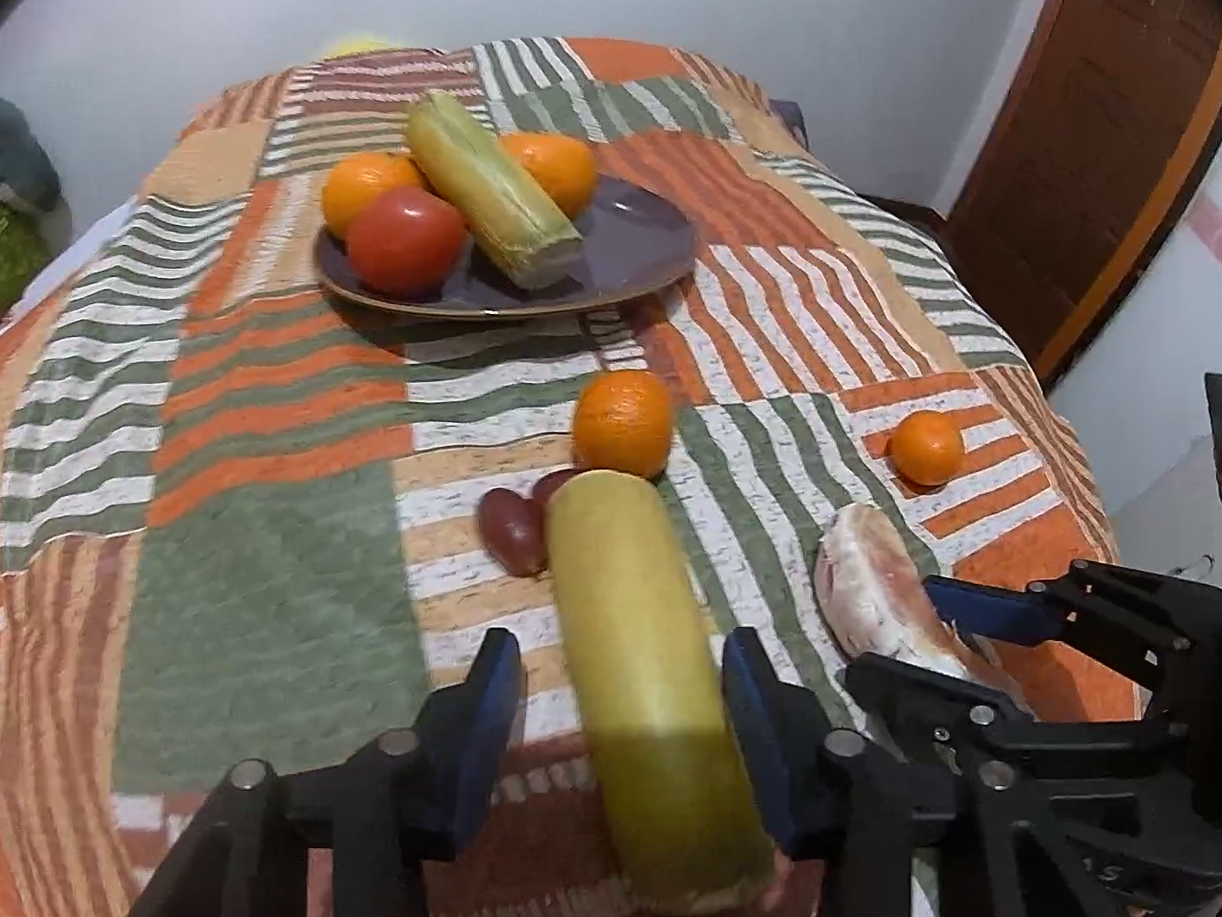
1. If depth keying removed only the more distant of the yellow-green cylinder seen at (692, 844) and the tomato seen at (404, 241), would the tomato seen at (404, 241) disappear from the picture?
Yes.
2. In 'from the camera, the yellow-green cylinder seen at (692, 844) is on the ___ of the tomato seen at (404, 241)', which option is incorrect, right or left?
Left.
3. Which is horizontally closer to the left edge of the image, the tomato seen at (404, 241) or the yellow-green cylinder seen at (692, 844)?
The tomato.
4. With pixel rows counted downward from the top edge, which has the smaller row number, the tomato seen at (404, 241) or the yellow-green cylinder seen at (692, 844)?
The tomato.
